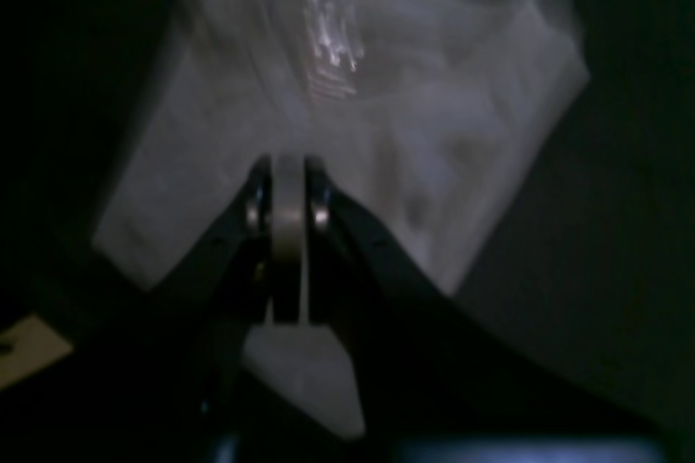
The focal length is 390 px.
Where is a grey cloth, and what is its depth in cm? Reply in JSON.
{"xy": [352, 115], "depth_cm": 21.3}
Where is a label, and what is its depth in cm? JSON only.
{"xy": [330, 47], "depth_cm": 21.9}
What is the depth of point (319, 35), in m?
0.22
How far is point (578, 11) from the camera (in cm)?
19.6
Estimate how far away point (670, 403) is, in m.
0.18
